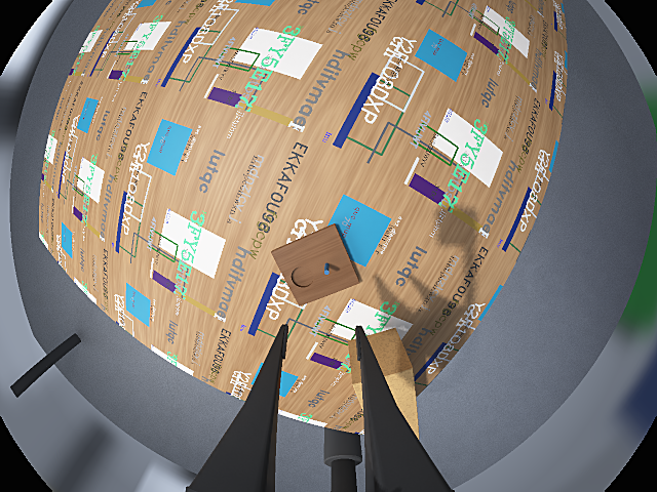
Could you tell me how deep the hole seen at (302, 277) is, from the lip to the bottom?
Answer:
0.4 centimeters.
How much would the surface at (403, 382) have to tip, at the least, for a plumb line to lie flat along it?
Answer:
90 degrees.
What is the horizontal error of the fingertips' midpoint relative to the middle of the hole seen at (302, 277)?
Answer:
3.8 centimeters.
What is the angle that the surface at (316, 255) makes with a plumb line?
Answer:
90 degrees.
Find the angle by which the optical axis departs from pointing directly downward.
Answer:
14 degrees.
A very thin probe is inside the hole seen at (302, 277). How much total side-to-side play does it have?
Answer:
2.5 centimeters.
